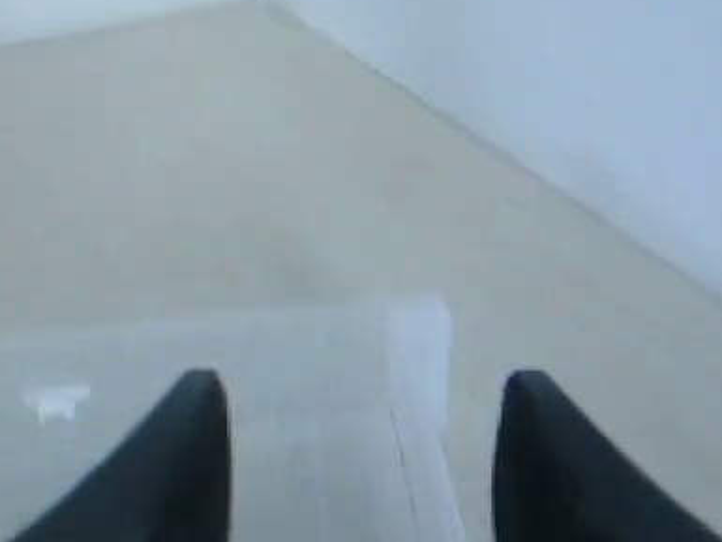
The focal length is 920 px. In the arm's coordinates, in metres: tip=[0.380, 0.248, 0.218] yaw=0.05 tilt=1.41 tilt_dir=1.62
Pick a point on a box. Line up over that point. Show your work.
Box: pixel (413, 331)
Going straight down, the gripper lands: below the image
Offset right in the image ~ 0.023 m
Offset up in the image ~ 0.258 m
Image right, in the arm's axes = (cos(yaw), sin(yaw)) = (cos(0.05), sin(0.05)) = (0.999, 0.050)
Image up, in the arm's axes = (-sin(yaw), cos(yaw)) = (-0.050, 0.999)
Move = offset right * image right + offset up * image up = 0.023 * (0.999, 0.050) + 0.258 * (-0.050, 0.999) = (0.010, 0.259) m
New position = tip + move = (0.380, 0.248) + (0.010, 0.259) = (0.390, 0.507) m
Distance to move = sqrt(0.010**2 + 0.259**2) = 0.259 m
Lined up already (within 0.02 m)? 0.259 >= 0.02, so no
